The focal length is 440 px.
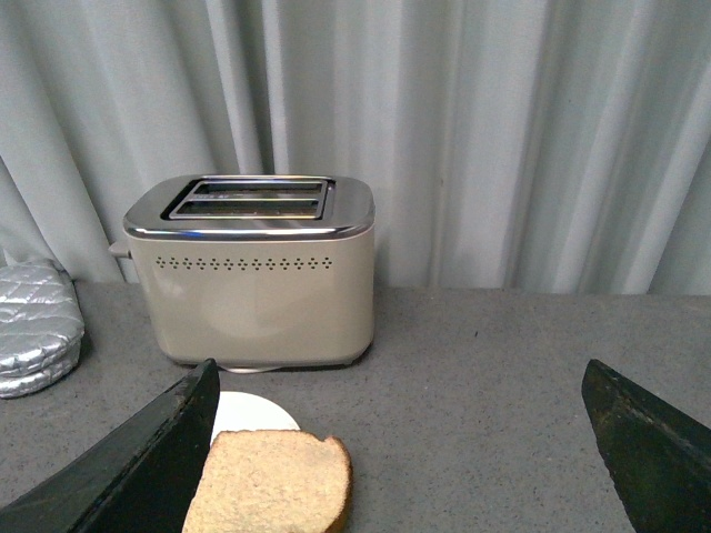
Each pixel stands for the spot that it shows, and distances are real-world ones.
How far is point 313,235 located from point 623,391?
1.125ft

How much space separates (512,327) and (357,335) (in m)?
0.22

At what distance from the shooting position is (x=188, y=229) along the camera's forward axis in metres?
0.41

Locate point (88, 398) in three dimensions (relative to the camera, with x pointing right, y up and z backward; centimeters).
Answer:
(-29.0, -13.7, -47.6)

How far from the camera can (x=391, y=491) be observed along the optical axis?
38.0 centimetres

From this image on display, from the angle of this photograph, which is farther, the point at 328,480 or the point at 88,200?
the point at 88,200

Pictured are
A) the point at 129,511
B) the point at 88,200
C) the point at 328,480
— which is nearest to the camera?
the point at 129,511

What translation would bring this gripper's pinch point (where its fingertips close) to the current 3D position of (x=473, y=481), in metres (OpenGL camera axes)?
(0.096, -0.162, -0.286)

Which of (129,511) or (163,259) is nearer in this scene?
(129,511)

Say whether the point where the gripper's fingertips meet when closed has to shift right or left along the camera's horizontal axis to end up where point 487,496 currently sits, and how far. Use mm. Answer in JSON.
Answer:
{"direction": "right", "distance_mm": 103}

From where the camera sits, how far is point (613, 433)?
88 millimetres

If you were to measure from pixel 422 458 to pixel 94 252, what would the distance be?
1.796ft

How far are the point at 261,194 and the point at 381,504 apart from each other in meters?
0.33

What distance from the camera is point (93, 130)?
0.60 metres

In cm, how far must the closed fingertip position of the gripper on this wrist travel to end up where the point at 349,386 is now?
40.2

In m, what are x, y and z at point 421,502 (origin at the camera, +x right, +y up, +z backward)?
(0.055, -0.194, -0.370)

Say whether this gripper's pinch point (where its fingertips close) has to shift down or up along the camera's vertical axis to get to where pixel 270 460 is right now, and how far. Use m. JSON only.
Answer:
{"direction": "down", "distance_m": 0.139}

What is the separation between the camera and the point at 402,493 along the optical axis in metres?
0.38

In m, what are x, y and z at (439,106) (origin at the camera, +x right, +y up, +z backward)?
(0.109, 0.217, -0.576)

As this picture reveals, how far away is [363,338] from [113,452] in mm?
439

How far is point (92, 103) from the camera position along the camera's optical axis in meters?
0.58

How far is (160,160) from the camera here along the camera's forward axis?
569 millimetres

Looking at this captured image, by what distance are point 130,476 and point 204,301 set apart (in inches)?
15.84

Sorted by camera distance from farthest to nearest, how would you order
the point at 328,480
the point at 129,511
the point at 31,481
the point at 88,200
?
the point at 88,200
the point at 31,481
the point at 328,480
the point at 129,511

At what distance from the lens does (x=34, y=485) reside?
1.271ft

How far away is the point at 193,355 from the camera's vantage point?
49.3 centimetres
